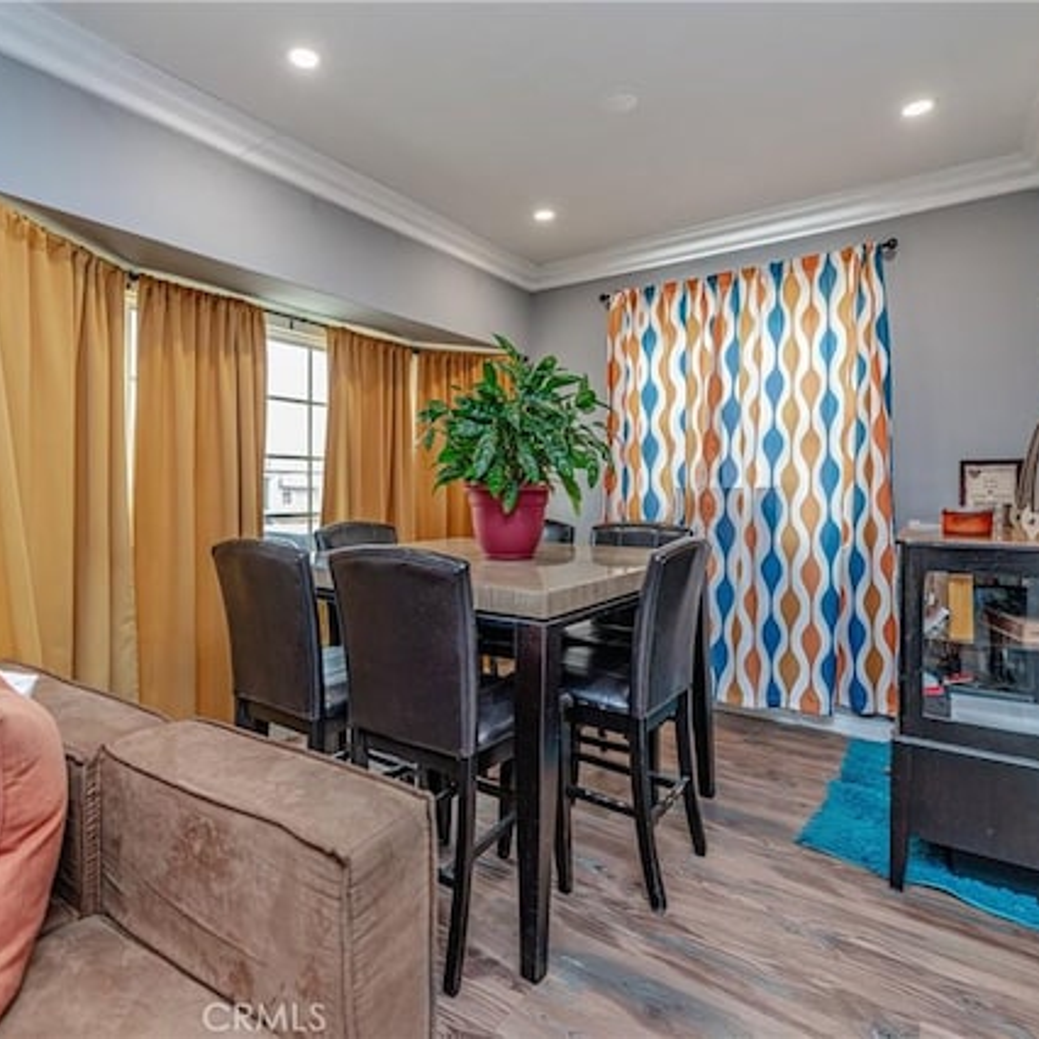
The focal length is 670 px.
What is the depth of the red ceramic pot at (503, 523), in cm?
238.9
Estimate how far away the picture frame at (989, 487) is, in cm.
304.9
